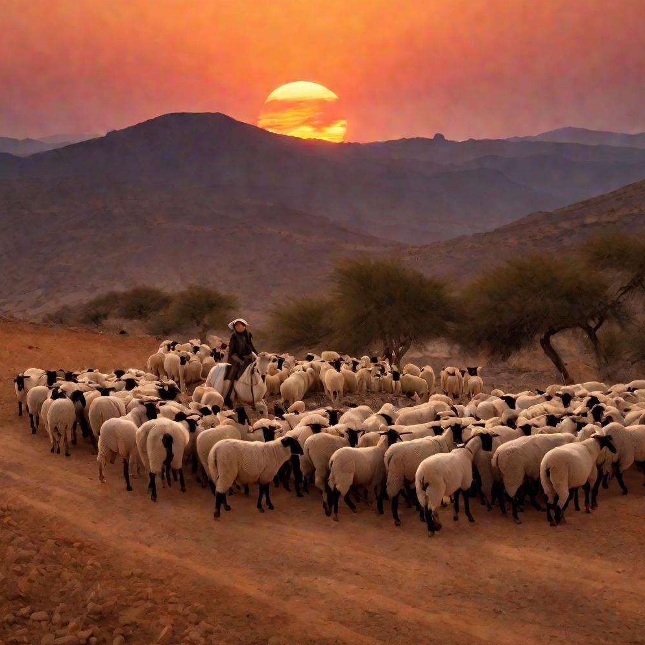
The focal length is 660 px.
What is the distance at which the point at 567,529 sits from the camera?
7.99m

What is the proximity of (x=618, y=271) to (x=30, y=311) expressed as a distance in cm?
5155

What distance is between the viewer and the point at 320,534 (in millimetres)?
7941

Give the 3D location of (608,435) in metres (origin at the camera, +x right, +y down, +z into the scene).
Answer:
(4.02, 1.58, 9.27)

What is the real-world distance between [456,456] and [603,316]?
63.1 ft

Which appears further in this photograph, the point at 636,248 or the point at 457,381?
the point at 636,248

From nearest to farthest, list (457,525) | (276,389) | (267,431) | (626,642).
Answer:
(626,642), (457,525), (267,431), (276,389)

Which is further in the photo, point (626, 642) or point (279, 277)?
point (279, 277)

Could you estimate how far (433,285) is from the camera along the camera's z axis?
28.3 metres

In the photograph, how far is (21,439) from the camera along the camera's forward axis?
39.4 feet

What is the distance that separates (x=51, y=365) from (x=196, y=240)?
5981 centimetres

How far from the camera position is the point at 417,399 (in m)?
16.2

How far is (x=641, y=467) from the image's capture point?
959 cm

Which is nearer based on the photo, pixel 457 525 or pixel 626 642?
pixel 626 642

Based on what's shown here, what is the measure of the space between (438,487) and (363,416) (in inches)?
159

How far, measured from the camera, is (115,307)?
44480 millimetres

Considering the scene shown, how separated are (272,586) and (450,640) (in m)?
1.85

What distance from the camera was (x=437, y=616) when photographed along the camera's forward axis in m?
6.05

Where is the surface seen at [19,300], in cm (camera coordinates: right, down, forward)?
(-2961, -218, 6491)

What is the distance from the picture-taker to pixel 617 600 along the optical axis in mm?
6286

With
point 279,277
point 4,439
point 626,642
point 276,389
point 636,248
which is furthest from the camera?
point 279,277

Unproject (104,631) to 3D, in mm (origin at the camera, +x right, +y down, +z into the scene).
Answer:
(-1869, 2649, 5692)

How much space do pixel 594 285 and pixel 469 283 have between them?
574 centimetres
